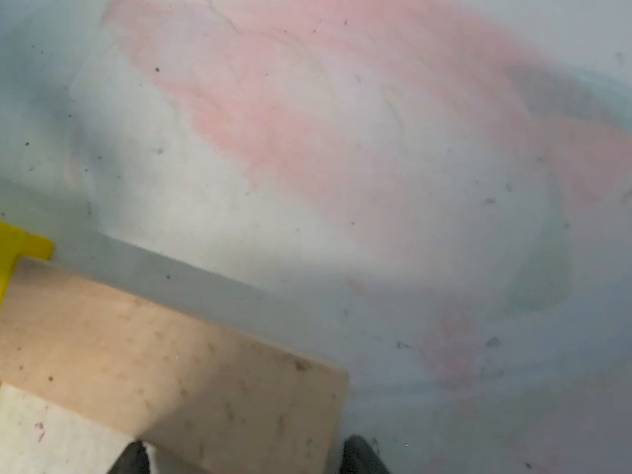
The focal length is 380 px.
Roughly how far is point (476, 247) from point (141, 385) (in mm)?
94

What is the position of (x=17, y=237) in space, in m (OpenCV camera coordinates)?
(-0.081, 0.000, 0.090)

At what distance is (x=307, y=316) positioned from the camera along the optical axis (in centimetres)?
10.8

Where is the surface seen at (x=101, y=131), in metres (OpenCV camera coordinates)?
(-0.069, -0.032, 0.112)

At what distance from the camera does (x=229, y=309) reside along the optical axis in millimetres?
106

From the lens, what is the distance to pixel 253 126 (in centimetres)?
11.8

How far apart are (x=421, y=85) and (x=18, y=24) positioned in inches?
5.46

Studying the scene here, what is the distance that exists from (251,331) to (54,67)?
0.349 ft

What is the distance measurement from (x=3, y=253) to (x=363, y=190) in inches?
4.01

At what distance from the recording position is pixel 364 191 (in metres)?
0.117

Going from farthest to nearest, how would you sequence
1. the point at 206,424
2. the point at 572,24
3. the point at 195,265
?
the point at 572,24 → the point at 195,265 → the point at 206,424

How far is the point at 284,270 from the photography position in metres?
0.110

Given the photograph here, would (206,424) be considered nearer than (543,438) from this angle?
Yes

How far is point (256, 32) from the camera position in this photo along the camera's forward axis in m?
0.124

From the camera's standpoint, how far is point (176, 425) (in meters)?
0.085

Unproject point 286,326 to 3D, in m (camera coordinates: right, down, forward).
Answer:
(-0.009, 0.023, 0.107)

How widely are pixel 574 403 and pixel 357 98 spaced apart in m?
0.093

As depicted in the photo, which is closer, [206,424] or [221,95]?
[206,424]

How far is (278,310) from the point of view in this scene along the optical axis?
0.353ft

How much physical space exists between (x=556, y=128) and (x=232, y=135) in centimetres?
9.2

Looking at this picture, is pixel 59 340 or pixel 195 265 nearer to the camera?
pixel 59 340

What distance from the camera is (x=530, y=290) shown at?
0.116 meters

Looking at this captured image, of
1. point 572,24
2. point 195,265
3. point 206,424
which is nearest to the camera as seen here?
point 206,424
